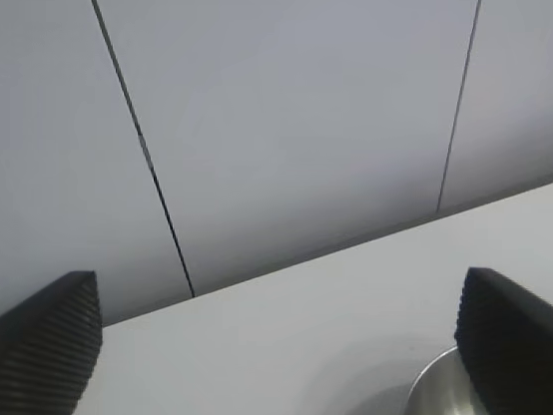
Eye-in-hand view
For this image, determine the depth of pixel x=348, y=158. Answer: 64.2 centimeters from the camera.
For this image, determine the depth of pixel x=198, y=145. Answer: 54.2 centimeters from the camera.
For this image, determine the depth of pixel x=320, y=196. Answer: 67.6 centimeters from the camera.
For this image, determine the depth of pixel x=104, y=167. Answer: 51.9 centimeters from the camera.
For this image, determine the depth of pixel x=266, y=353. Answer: 55.4 centimeters from the camera.
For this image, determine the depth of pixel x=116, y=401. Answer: 53.0 centimeters from the camera.
